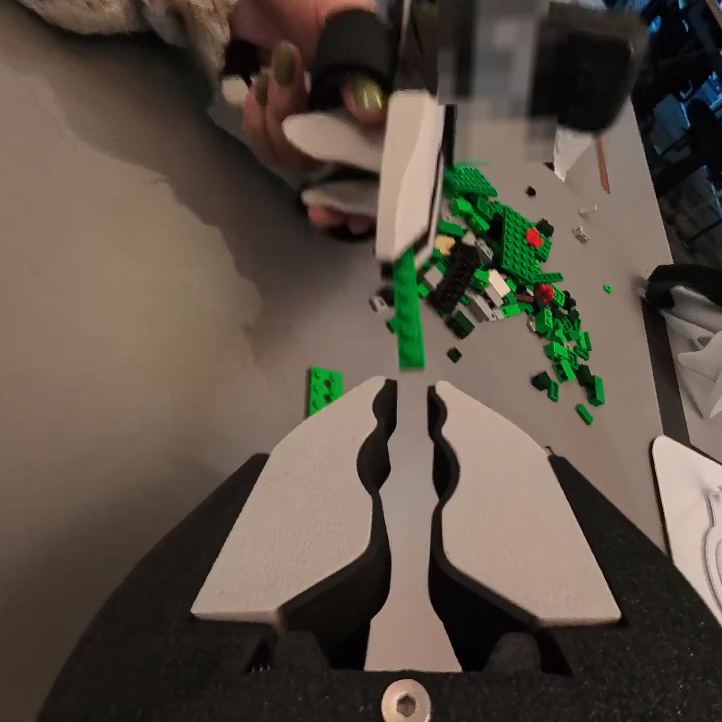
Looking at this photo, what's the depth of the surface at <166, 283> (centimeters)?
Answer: about 20.3 cm
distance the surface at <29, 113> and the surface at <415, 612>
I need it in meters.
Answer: about 0.273 m
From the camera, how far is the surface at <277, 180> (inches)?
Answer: about 10.4 in
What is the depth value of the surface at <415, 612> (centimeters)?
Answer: about 17.7 cm
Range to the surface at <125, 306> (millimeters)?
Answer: about 189 mm
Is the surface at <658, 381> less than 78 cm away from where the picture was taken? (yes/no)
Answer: yes
